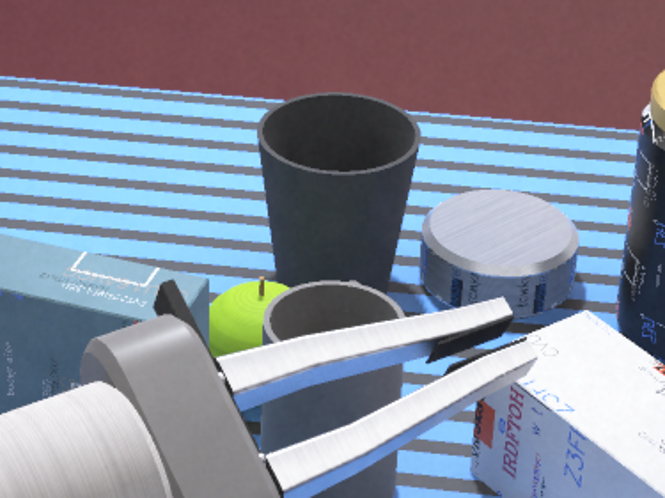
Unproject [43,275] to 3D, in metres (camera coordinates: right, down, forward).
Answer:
(-0.117, 0.011, 0.815)

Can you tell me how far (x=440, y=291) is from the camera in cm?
109.2

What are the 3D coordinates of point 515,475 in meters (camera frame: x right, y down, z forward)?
(0.085, 0.106, 0.950)

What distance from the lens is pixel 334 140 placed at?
110.1 cm

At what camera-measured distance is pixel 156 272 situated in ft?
2.69

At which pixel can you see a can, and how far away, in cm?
(499, 252), 108.0 cm

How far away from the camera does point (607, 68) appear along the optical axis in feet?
8.91

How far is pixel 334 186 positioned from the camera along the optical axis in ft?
3.37

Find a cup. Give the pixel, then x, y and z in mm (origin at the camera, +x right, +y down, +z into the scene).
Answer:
[336, 206], at (2, -22, 1035)

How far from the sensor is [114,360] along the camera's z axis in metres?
0.72

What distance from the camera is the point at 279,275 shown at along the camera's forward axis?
1.09 meters

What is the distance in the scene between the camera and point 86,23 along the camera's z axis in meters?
2.78
